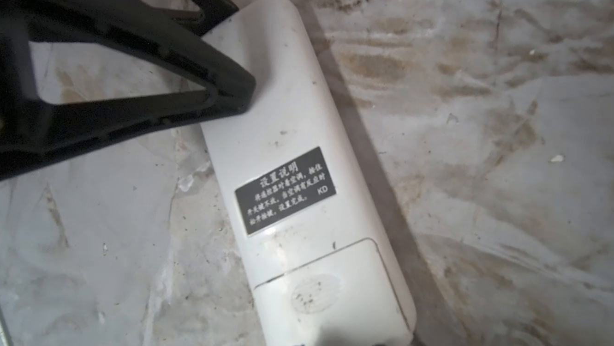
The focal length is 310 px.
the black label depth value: 111 mm
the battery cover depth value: 103 mm
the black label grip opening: 17 mm
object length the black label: 37 mm
